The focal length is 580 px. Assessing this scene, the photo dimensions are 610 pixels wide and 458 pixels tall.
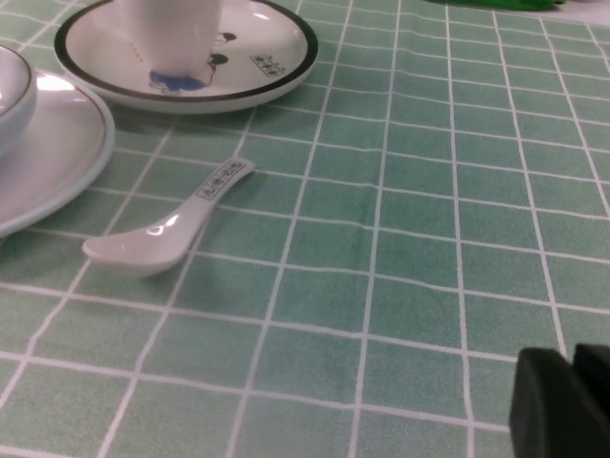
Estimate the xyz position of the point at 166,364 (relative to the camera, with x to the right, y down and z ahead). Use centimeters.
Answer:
(-6.1, 6.0, 26.1)

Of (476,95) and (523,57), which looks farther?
(523,57)

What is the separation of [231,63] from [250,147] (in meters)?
0.107

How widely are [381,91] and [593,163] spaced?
0.548 ft

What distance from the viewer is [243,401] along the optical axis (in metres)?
0.248

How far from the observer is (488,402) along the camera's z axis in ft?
0.820

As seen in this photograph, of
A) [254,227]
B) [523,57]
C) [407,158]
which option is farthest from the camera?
[523,57]

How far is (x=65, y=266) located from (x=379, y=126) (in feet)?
0.741

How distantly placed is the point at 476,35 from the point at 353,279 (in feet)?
1.133

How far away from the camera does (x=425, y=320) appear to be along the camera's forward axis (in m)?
0.283

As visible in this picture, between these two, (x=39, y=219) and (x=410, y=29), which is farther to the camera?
(x=410, y=29)

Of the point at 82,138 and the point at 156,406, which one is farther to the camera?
the point at 82,138

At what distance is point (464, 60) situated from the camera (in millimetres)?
499

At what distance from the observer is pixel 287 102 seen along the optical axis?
1.423 feet

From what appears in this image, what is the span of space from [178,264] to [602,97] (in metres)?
0.374

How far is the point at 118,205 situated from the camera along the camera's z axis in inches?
13.37

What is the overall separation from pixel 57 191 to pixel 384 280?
0.178 meters

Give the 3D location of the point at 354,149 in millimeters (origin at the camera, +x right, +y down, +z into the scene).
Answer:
(34, -54, 392)

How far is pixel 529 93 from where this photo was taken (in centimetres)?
46.2

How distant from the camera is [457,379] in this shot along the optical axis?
0.258 m

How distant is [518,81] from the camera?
1.563ft

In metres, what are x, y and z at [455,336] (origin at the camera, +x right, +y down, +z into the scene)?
(0.074, 0.053, 0.277)

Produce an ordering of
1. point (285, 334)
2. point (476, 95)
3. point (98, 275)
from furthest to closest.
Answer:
point (476, 95) → point (98, 275) → point (285, 334)
